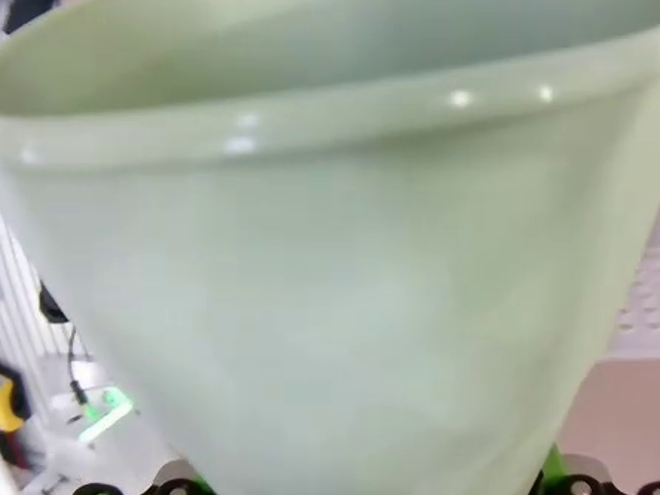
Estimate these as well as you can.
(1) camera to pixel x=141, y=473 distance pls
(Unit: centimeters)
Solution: 53.8 centimeters
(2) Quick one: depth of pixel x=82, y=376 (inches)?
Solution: 24.2 inches
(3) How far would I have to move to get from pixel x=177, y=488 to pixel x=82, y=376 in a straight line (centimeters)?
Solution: 59.6 centimeters
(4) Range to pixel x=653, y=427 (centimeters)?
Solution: 25.8 centimeters
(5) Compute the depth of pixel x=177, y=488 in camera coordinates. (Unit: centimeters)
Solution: 10.0 centimeters
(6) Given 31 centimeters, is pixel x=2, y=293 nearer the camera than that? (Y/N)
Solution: N
